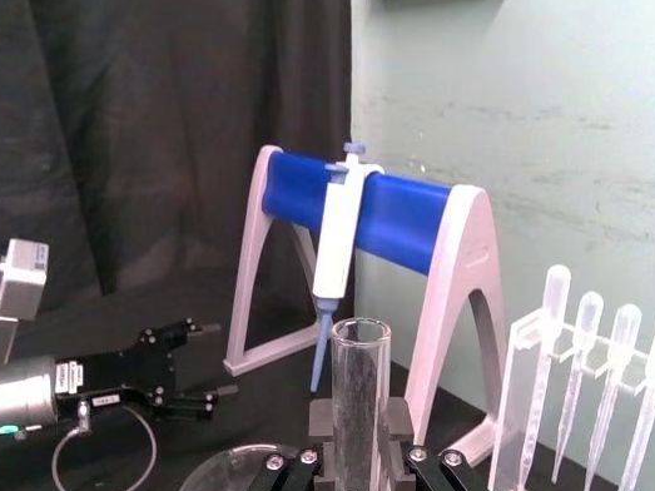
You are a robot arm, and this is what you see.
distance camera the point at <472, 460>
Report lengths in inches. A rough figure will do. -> It's 18 in away.
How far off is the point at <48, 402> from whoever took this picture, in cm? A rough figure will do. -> 39 cm, roughly.
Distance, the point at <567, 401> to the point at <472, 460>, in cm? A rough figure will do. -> Best guess: 15 cm.
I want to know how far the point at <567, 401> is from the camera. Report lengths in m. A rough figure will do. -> I'd estimate 0.34 m.
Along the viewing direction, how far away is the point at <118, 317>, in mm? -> Depth: 747 mm.
